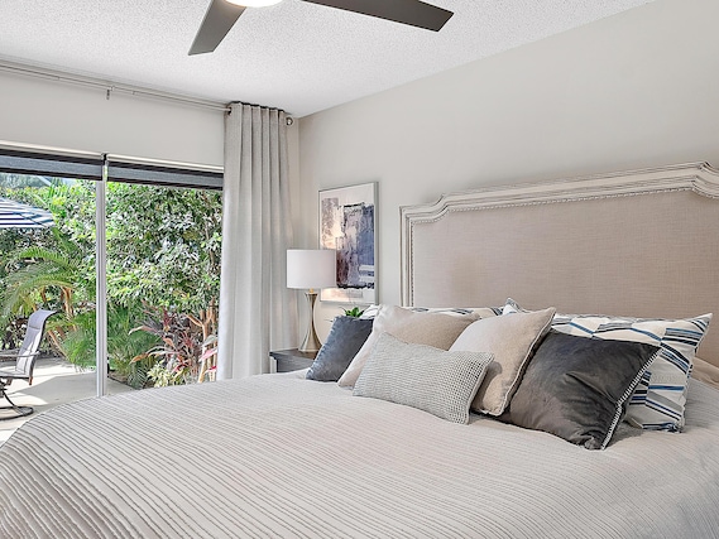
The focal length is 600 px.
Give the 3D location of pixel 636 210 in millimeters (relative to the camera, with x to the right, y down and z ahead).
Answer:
(1221, -262, 2631)

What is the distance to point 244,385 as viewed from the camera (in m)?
2.64

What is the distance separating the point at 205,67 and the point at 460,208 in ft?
5.57

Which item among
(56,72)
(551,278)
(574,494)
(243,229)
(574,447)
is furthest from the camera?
(243,229)

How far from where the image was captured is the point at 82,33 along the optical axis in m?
3.03

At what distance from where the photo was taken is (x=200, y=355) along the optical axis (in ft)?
14.4

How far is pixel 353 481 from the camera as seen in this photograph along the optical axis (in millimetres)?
1441

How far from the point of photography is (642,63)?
2725 mm

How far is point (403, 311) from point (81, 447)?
1435 mm

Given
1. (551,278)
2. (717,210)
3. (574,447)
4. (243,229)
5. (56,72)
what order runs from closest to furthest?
(574,447)
(717,210)
(551,278)
(56,72)
(243,229)

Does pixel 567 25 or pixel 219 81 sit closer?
pixel 567 25

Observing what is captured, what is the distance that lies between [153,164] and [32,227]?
853 mm

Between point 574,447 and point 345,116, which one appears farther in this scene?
point 345,116

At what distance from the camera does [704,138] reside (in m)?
2.54

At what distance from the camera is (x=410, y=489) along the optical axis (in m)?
1.39

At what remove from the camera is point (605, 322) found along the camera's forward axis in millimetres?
2279

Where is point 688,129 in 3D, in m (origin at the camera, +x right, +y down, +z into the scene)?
(1.43, -0.61, 2.59)

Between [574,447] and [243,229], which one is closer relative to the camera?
[574,447]

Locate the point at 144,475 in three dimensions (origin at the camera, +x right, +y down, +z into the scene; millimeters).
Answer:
(-535, 514, 1517)

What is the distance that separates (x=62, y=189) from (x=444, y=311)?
8.30 feet

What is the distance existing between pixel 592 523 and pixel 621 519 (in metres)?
0.10

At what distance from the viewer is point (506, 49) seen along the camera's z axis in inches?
128

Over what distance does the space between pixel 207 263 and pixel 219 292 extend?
227mm
